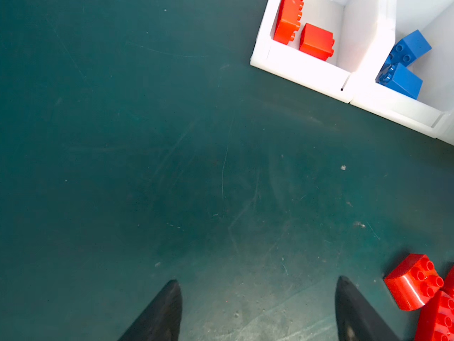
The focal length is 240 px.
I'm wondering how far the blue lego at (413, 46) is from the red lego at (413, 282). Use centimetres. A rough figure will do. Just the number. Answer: 26
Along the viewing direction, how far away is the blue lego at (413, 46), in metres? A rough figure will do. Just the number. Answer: 0.31
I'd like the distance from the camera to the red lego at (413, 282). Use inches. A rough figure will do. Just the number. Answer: 9
